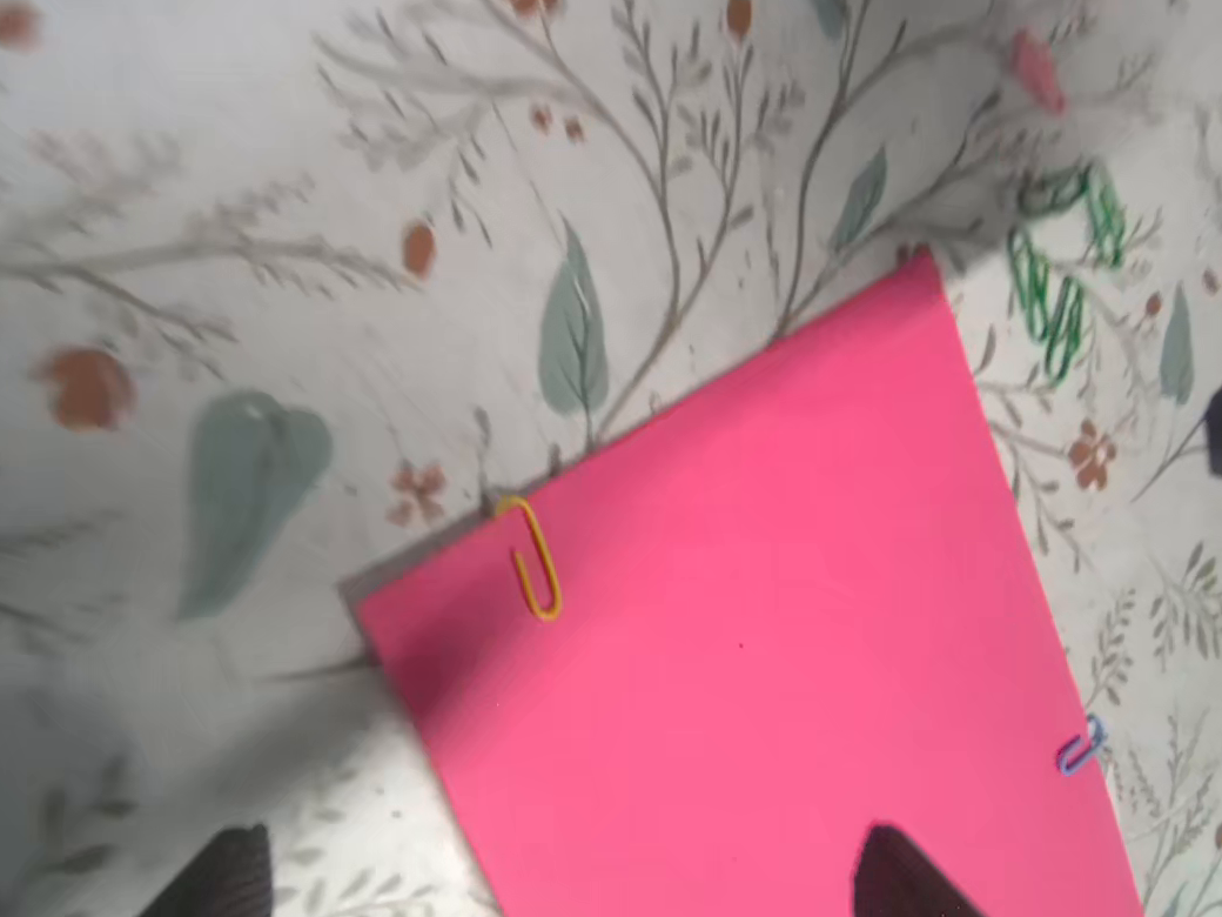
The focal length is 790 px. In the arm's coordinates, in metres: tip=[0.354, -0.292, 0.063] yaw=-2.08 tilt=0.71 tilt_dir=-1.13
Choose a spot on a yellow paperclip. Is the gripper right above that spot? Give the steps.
Yellow paperclip: pixel (549, 613)
Going straight down, the gripper lands at: (445, 764)
Gap right in the picture ≈ 0.019 m
Gap up in the picture ≈ 0.022 m
Picture right, in the arm's axes = (cos(yaw), sin(yaw)) = (cos(-2.08), sin(-2.08)) = (-0.487, -0.873)
Picture up, in the arm's axes = (-sin(yaw), cos(yaw)) = (0.873, -0.487)
Move = gap right × picture right + gap up × picture up = 0.019 × (-0.487, -0.873) + 0.022 × (0.873, -0.487) = (0.010, -0.027) m
New position = tip + move = (0.354, -0.292) + (0.010, -0.027) = (0.364, -0.319) m
Length of the move = √(0.010² + (-0.027)²) = 0.029 m
Lined up (within 0.02 m)? 0.029 ≥ 0.02, so no
